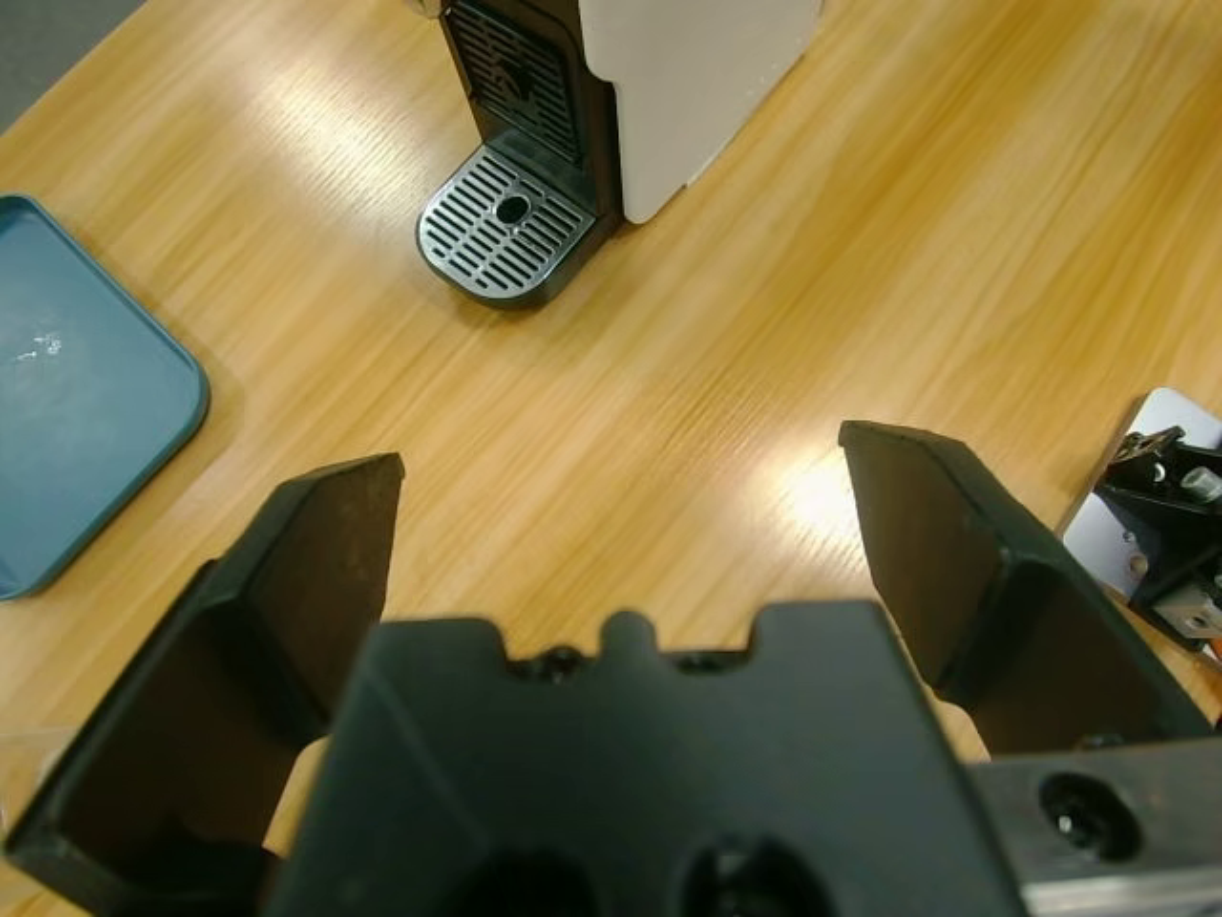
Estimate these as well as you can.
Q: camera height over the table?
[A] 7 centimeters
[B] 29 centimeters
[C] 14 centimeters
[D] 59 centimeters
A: [B]
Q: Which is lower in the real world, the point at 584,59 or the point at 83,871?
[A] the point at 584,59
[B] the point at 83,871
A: [A]
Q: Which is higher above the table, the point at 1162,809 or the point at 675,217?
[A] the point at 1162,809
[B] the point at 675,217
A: [A]
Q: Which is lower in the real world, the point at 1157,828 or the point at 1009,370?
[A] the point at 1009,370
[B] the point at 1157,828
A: [A]
